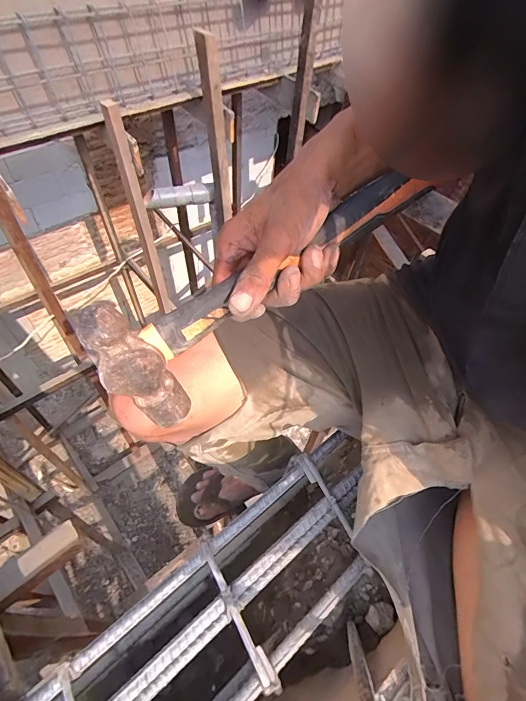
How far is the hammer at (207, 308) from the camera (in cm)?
30.2
